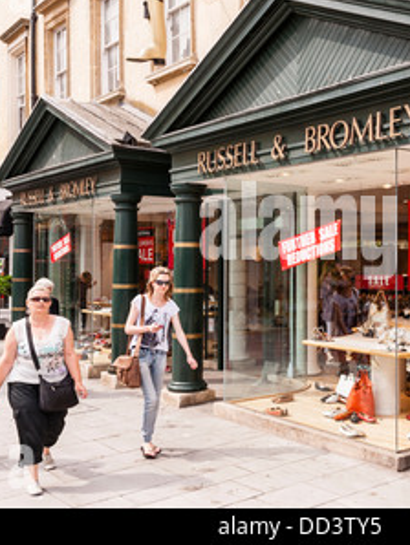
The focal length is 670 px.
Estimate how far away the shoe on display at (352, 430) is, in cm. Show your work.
Opposite edges: (340, 425), (363, 438)
Actual size ≈ 27.9 cm
Size in the image = √((363 - 340)² + (438 - 425)²) = 26 px
Depth = focal length × actual size / size in the image = 670 × 27.9 / 26 = 719.0 cm
